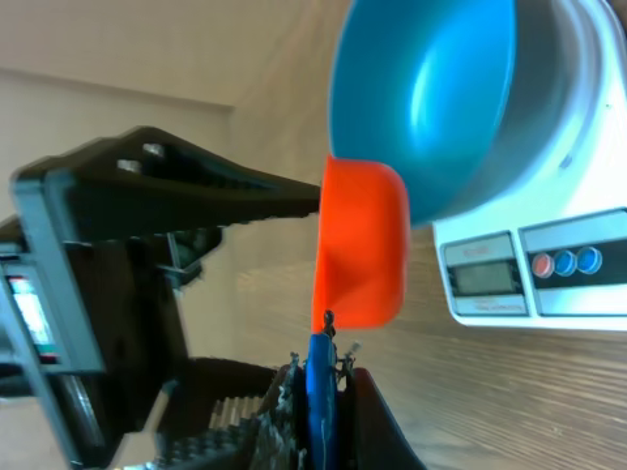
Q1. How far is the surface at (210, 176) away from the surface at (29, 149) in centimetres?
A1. 86.9 centimeters

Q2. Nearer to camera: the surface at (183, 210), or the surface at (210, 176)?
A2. the surface at (183, 210)

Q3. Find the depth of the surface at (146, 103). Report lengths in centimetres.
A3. 92.6 centimeters

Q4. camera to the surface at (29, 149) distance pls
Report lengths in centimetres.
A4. 84.9 centimeters

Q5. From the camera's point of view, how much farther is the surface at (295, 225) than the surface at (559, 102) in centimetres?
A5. 43.6 centimeters

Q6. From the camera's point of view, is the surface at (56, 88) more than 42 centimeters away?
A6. yes

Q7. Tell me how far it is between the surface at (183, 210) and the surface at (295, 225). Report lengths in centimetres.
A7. 51.2 centimeters

